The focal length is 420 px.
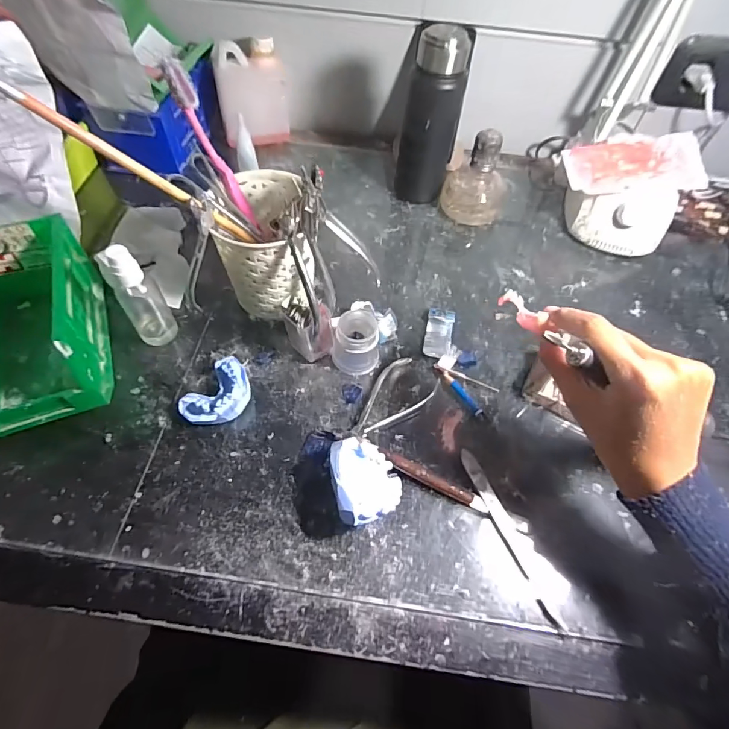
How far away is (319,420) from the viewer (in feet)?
1.234

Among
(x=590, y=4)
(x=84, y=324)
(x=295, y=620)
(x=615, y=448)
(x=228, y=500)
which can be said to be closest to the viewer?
(x=615, y=448)

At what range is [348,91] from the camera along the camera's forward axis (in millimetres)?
582

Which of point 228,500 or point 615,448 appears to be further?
point 228,500

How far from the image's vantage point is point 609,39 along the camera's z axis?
510mm

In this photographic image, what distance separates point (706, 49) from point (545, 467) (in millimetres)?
542

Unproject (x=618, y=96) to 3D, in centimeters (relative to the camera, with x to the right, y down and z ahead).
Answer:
(30.5, -32.3, 49.7)

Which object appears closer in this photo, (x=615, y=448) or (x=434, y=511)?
(x=615, y=448)

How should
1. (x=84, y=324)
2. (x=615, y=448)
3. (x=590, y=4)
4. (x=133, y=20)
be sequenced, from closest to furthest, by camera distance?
(x=615, y=448) < (x=84, y=324) < (x=133, y=20) < (x=590, y=4)

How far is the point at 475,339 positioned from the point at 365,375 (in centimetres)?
12.4

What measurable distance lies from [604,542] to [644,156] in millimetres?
425

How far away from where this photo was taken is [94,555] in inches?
12.20

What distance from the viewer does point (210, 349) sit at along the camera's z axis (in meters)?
0.406

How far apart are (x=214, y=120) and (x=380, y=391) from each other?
466 mm

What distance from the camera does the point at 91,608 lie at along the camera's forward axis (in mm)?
296

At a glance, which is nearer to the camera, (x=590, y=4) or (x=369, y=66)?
(x=369, y=66)

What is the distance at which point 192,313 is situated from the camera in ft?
1.397

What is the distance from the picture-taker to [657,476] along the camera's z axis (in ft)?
0.858

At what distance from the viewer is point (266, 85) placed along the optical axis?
54.0 cm

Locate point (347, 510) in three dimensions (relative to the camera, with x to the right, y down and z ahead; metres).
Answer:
(-0.013, 0.102, 0.302)

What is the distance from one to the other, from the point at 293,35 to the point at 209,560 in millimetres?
620

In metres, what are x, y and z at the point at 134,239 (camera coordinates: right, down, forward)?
(-0.256, -0.139, 0.456)

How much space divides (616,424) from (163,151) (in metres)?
0.552
